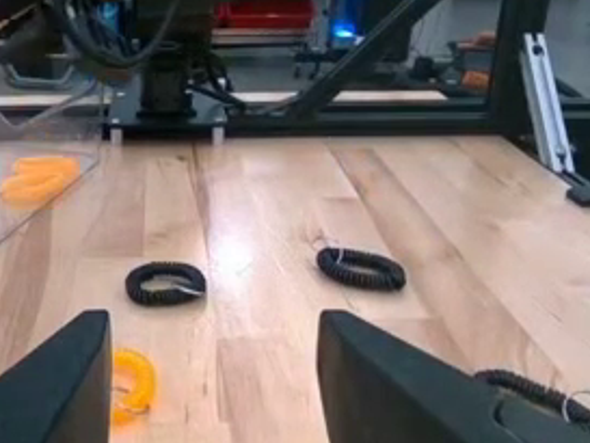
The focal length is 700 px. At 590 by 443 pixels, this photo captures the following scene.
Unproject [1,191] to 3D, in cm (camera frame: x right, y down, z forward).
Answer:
(-26.5, -2.8, 59.8)

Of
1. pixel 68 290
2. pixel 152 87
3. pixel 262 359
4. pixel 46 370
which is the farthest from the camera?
pixel 152 87

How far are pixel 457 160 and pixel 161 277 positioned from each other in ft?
1.25

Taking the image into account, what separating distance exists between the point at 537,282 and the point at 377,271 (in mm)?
113

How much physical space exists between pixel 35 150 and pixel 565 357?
0.52 m

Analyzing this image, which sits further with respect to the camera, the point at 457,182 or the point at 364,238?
the point at 457,182

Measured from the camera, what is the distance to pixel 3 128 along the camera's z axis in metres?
0.75

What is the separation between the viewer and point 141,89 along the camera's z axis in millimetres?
755

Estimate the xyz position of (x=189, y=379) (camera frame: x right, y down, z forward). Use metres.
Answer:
(-0.060, 0.088, 0.387)

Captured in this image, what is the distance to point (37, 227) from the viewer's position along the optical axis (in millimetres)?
538

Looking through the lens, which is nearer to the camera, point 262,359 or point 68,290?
point 262,359

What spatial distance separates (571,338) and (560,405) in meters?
0.08

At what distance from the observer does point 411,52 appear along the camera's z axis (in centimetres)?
93.5

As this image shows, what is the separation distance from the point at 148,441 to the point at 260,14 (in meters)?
4.46

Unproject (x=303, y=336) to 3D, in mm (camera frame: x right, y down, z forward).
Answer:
(3, 70, 436)

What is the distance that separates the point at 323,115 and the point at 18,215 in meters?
0.38

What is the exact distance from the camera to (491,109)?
83.8 cm

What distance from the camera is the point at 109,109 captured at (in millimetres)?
783

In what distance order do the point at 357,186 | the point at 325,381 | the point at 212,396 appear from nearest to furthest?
1. the point at 325,381
2. the point at 212,396
3. the point at 357,186

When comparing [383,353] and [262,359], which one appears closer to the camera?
[383,353]

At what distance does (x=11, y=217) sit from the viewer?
0.55 meters

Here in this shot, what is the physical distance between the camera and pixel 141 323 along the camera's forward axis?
1.416 ft

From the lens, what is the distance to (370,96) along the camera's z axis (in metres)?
0.88
